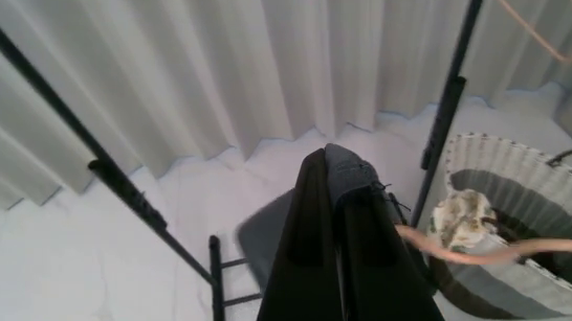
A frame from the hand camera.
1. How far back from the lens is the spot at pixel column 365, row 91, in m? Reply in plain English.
The image puts the spot at pixel column 365, row 91 at a depth of 1.42 m.
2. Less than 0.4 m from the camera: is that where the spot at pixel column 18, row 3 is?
no
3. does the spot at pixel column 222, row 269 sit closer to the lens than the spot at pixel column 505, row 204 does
no
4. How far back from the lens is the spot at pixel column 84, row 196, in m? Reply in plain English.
In this image, the depth of the spot at pixel column 84, row 196 is roughly 1.59 m.
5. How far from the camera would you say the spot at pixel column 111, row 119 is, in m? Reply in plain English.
The estimated depth of the spot at pixel column 111, row 119 from the camera is 1.34 m.
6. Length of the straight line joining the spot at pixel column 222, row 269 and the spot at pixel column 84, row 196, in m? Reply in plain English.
The Euclidean distance from the spot at pixel column 222, row 269 to the spot at pixel column 84, row 196 measures 0.79 m.
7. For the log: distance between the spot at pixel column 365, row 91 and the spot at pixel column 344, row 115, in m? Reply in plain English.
The distance of the spot at pixel column 365, row 91 from the spot at pixel column 344, row 115 is about 0.16 m.
